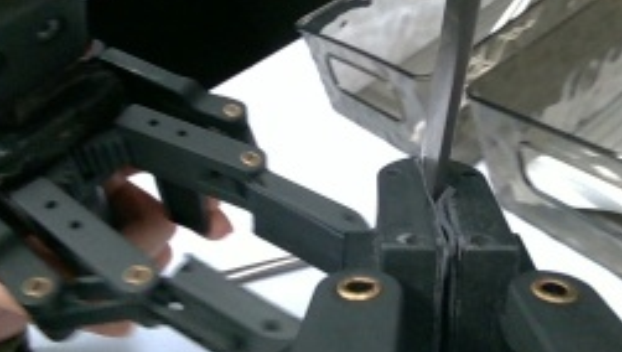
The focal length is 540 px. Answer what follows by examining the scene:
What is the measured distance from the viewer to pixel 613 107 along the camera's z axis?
0.317 m

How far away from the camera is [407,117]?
0.324m

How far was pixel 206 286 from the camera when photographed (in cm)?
13.7

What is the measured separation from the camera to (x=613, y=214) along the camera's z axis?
211 mm

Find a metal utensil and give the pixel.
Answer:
(464,26)

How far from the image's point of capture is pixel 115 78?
186mm

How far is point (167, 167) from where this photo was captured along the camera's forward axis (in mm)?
180

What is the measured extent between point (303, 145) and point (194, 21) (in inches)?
17.31

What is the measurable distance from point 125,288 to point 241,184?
0.147 feet

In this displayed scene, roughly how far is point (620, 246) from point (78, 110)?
215 millimetres

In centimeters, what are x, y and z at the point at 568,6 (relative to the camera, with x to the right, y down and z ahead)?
(15.6, -10.3, 30.7)

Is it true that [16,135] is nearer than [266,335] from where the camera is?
No

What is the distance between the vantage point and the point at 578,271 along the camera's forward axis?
244 millimetres

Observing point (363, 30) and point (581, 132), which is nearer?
point (581, 132)

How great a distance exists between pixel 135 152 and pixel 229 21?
663 mm

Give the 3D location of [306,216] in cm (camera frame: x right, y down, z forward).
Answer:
(-0.1, 1.1, 15.2)

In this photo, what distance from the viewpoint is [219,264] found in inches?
13.73

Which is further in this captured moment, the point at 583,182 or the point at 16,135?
the point at 583,182
